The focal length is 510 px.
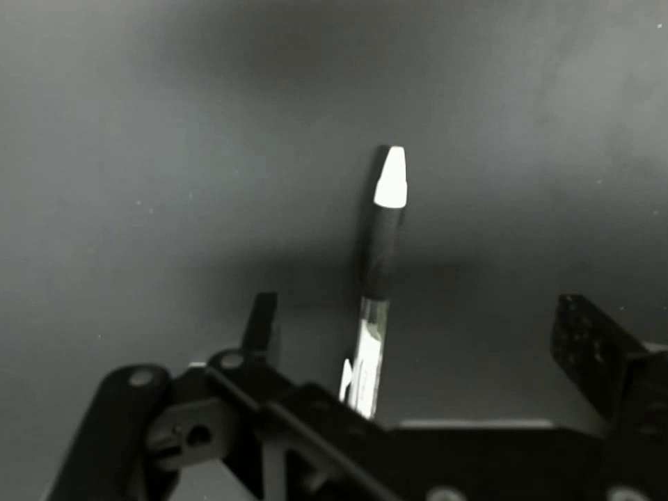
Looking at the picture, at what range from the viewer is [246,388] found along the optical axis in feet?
0.34

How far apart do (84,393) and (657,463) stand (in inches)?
7.31

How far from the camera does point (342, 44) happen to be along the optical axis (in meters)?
0.16

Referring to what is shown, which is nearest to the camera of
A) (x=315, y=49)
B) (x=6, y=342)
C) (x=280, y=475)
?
(x=280, y=475)

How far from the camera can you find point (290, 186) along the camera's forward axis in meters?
0.17

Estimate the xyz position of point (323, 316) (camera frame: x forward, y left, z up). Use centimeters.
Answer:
(18.9, 0.4, -2.4)

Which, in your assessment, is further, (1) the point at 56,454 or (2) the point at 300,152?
(1) the point at 56,454

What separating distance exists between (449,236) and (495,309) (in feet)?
0.12

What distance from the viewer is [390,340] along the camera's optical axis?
0.20 m

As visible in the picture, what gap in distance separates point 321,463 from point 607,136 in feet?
0.50

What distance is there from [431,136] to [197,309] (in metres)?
0.10

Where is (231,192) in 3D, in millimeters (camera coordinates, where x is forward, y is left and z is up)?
(170, 34, 19)

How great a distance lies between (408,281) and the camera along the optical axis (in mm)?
188

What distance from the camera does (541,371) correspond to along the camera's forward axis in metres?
0.21

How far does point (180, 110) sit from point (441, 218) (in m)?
0.09

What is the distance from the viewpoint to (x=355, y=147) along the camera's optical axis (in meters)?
0.17

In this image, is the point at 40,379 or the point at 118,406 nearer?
the point at 118,406

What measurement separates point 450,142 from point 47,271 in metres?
0.14

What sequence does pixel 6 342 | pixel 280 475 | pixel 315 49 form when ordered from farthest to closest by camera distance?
pixel 6 342 → pixel 315 49 → pixel 280 475

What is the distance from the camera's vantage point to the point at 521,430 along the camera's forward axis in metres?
0.10

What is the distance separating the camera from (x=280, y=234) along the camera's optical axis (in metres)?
0.18

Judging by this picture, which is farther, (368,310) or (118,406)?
(368,310)

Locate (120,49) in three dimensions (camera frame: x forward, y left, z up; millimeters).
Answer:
(151, 64, 60)
